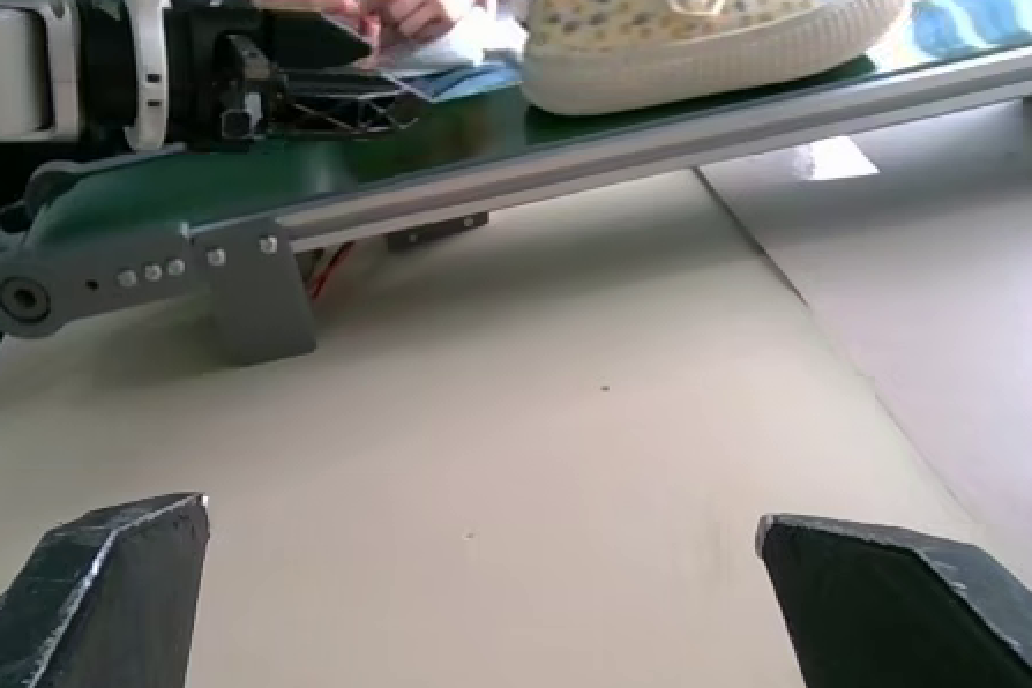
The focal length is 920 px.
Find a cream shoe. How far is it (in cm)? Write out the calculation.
Pixel: (645, 19)
Endpoints: (529, 24), (894, 24)
Size in the image = 894 - 529 = 365 px
Real size ≈ 14.6 cm
Depth = focal length × real size / size in the image = 920 × 14.6 / 365 = 36.8 cm
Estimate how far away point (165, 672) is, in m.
0.087
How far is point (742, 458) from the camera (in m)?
0.315
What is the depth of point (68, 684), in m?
0.064
